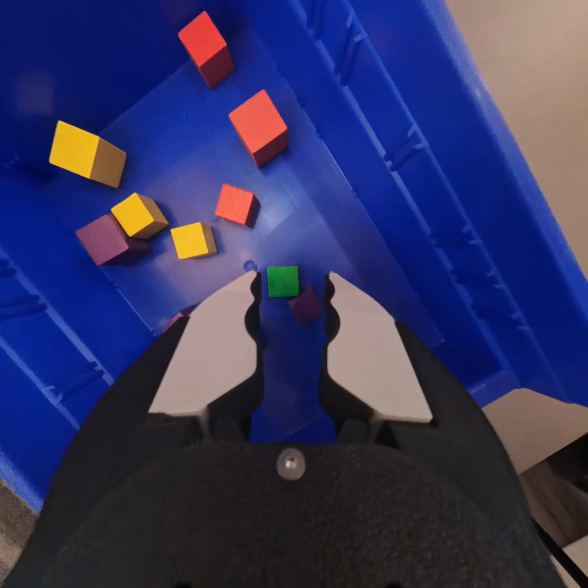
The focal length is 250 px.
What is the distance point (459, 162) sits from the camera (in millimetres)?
92

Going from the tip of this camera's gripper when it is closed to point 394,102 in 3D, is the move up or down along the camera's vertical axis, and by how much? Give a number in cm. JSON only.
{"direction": "up", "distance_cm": 6.8}

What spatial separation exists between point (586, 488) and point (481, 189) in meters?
0.482

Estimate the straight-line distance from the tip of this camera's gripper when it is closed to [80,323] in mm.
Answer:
128

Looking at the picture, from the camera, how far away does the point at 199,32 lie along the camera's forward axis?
14.0 cm

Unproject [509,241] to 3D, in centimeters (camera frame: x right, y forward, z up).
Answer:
(8.2, 9.4, 2.0)

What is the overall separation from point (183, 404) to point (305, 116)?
0.601ft

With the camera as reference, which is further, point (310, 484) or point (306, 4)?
point (306, 4)

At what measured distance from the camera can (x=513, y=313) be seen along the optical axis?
113 millimetres

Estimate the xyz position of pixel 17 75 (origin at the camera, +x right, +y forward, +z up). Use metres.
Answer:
(-0.134, 0.119, 0.106)

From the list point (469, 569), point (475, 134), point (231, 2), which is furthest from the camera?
point (231, 2)

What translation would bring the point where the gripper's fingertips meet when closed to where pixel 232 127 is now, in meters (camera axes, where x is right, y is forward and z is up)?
(-0.041, 0.024, 0.103)

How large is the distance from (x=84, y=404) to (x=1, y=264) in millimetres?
85

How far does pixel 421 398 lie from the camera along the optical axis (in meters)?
0.067

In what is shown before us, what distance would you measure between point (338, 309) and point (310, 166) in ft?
0.391

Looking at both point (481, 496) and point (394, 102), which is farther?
point (394, 102)

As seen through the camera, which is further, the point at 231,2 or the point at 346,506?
the point at 231,2

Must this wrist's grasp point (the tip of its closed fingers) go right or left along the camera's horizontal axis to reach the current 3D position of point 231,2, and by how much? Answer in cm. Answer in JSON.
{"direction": "left", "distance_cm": 3.6}

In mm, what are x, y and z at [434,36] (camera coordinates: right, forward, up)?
(42, 74, 77)

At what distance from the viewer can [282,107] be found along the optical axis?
16.5 cm

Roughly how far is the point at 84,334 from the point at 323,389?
0.148 meters

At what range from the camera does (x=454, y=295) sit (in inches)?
5.64

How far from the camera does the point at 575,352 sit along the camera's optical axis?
0.323 feet

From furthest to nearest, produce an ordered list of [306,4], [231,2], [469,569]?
1. [231,2]
2. [306,4]
3. [469,569]

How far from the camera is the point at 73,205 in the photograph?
6.87 inches

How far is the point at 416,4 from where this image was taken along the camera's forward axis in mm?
73

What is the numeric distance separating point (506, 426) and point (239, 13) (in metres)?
0.357
